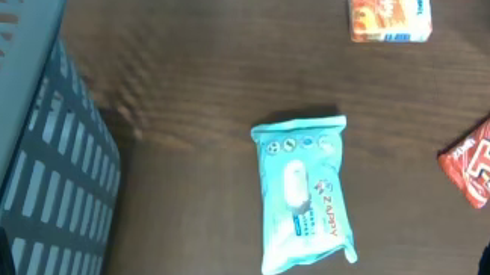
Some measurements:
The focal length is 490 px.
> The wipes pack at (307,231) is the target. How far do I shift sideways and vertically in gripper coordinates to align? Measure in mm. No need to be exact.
Right by 53 mm; down by 207 mm
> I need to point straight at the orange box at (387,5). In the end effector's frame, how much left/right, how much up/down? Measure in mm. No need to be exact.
Right by 141 mm; down by 69 mm
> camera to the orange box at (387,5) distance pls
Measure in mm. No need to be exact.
About 476 mm
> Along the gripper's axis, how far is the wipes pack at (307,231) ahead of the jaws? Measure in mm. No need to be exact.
About 229 mm
